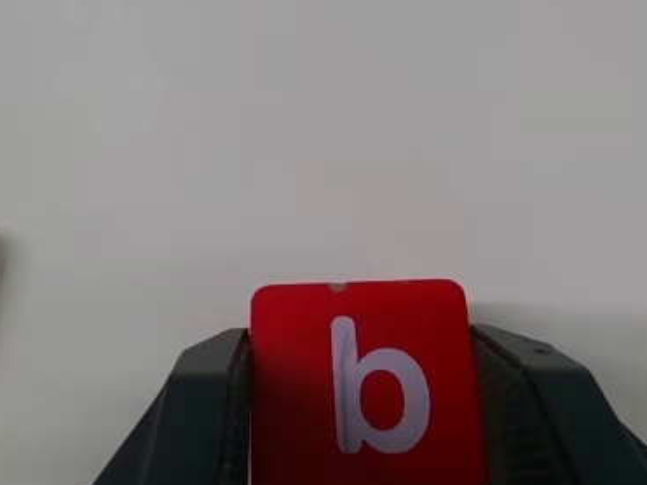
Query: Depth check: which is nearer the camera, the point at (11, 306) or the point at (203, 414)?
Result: It's the point at (203, 414).
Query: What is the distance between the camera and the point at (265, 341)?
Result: 0.093 m.
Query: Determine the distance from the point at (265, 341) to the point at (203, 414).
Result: Looks like 0.024 m.
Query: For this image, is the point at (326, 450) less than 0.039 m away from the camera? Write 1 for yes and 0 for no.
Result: 0
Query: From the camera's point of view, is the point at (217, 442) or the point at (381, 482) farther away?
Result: The point at (381, 482) is further away.
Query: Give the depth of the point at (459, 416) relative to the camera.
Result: About 0.091 m from the camera.
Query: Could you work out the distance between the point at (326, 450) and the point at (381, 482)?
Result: I'd say 0.008 m.
